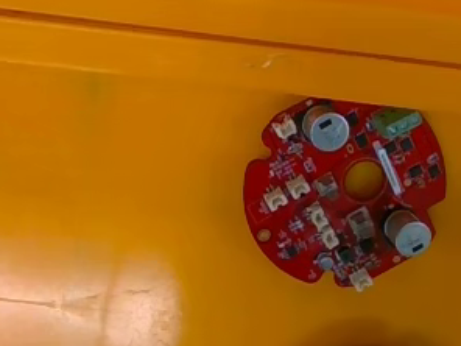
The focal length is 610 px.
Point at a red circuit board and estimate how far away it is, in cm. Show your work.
Location: (292, 237)
Opposite edges: (244, 179), (431, 206)
Span in pixels = sqrt((431 - 244)^2 + (206 - 179)^2) = 189 px
Real span ≈ 8.7 cm
Depth = focal length * real span / span in pixels = 610 * 8.7 / 189 = 28.1 cm
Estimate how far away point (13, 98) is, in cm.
26.5
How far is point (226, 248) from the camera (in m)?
0.287
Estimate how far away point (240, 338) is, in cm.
30.2
